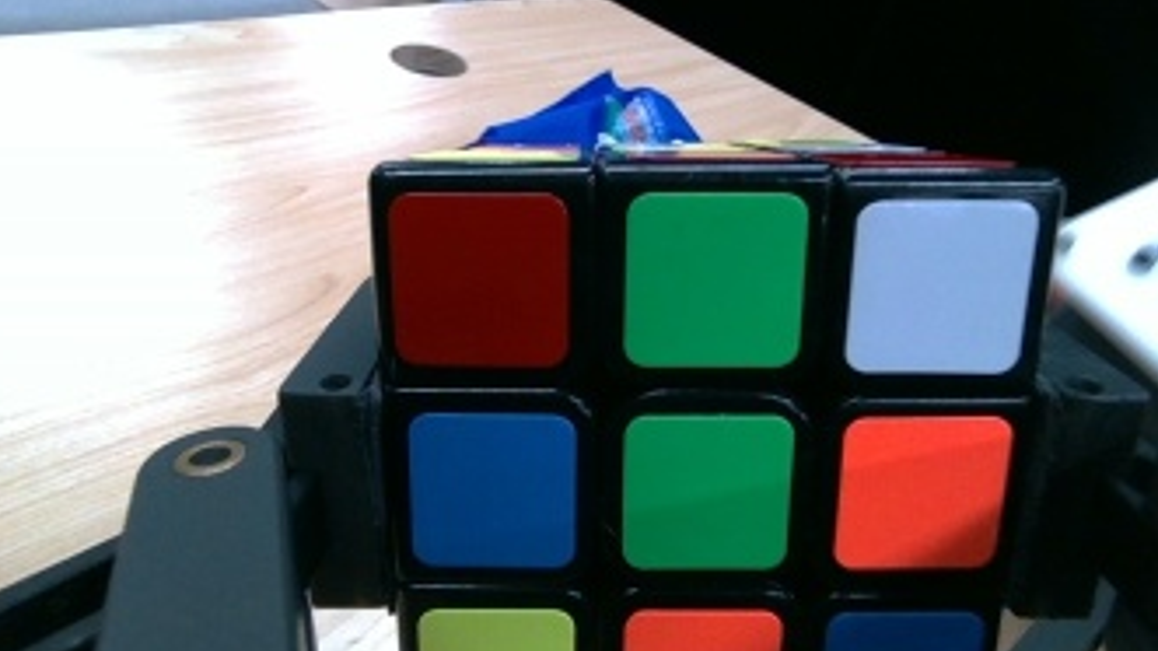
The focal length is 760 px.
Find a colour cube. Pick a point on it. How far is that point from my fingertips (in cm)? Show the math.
Where the fingertips would meet: pixel (657, 314), depth ≈ 11.2 cm
Colour cube: pixel (711, 334), depth ≈ 7.2 cm
Ahead = object depth - fingertip depth = 7.2 - 11.2 = -4.0 cm
Right of the fingertips ≈ 0.2 cm
Down from the fingertips ≈ 0.1 cm
Straight-line distance = sqrt(ahead^2 + right^2 + down^2) = sqrt((-4.0)^2 + 0.2^2 + 0.1^2) = 4.0 cm
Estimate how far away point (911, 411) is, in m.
0.072
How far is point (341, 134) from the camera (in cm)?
38.8
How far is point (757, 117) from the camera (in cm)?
54.3
